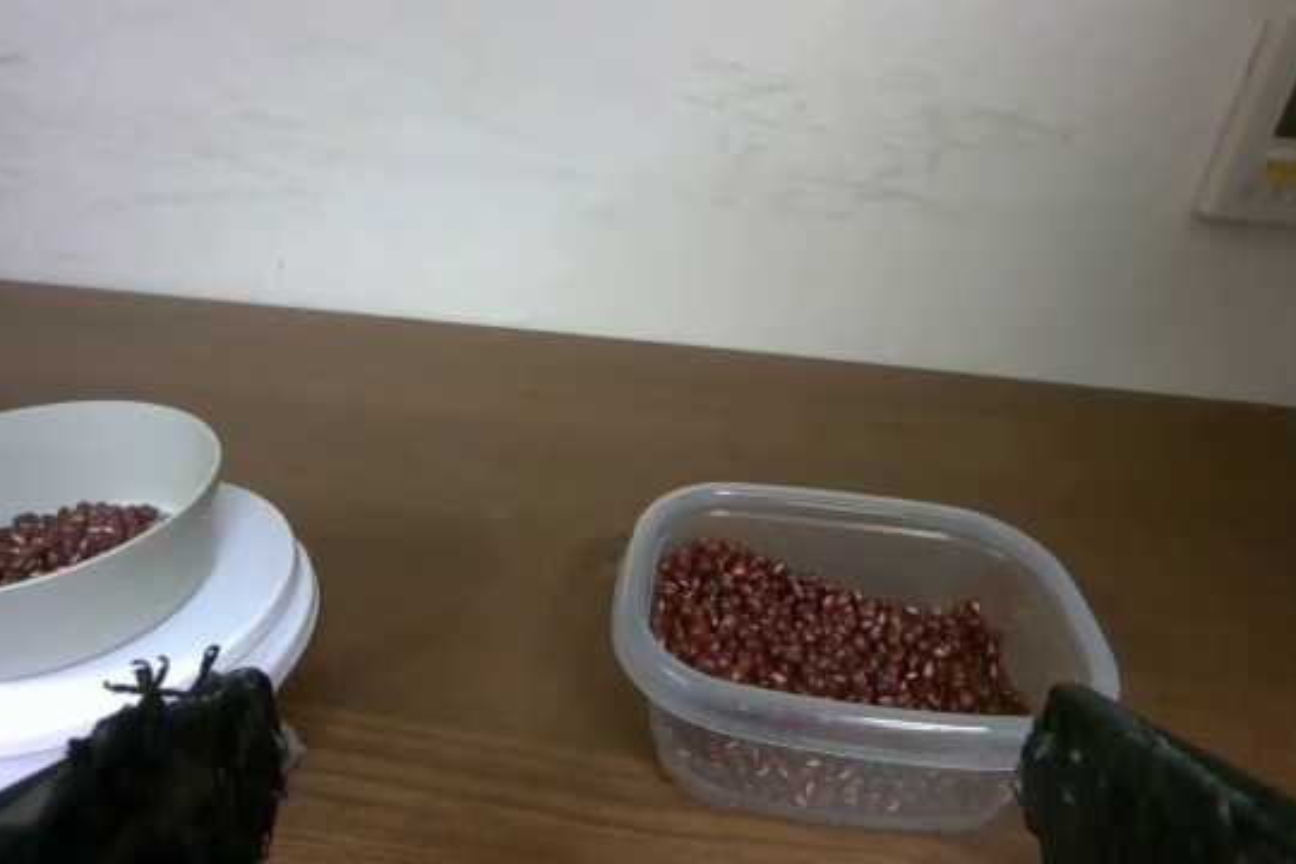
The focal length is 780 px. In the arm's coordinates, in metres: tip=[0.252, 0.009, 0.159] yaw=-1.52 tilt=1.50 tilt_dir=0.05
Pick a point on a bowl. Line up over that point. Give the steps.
Bowl: at (34, 459)
Spot straight below the gripper: below the image
Offset right in the image ≈ -0.247 m
Offset up in the image ≈ 0.196 m
Image right, in the arm's axes = (cos(yaw), sin(yaw)) = (cos(-1.52), sin(-1.52)) = (0.051, -0.999)
Image up, in the arm's axes = (-sin(yaw), cos(yaw)) = (0.999, 0.051)
Move = offset right · image right + offset up · image up = -0.247 · (0.051, -0.999) + 0.196 · (0.999, 0.051) = (0.183, 0.257) m
New position = tip + move = (0.252, 0.009) + (0.183, 0.257) = (0.435, 0.266) m
Distance to move = √(0.183² + 0.257²) = 0.315 m
Lined up before the move (within 0.02 m)? 0.315 ≥ 0.02, so no
